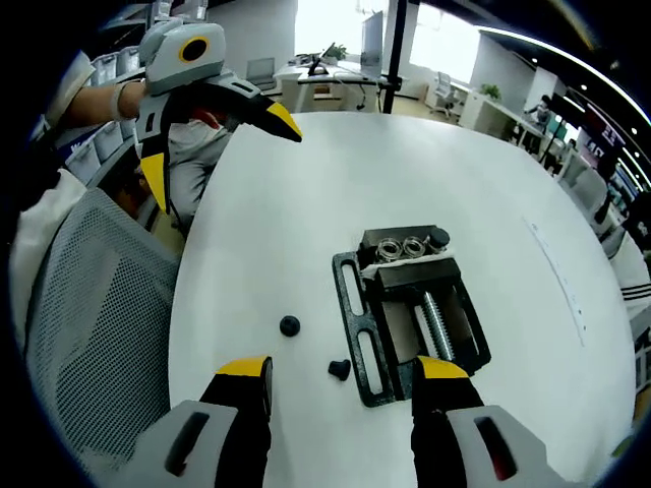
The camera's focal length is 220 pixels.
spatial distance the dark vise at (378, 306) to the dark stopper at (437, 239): 8 centimeters.
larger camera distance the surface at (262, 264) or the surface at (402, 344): The surface at (262, 264).
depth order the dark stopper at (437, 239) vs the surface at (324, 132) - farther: The surface at (324, 132).
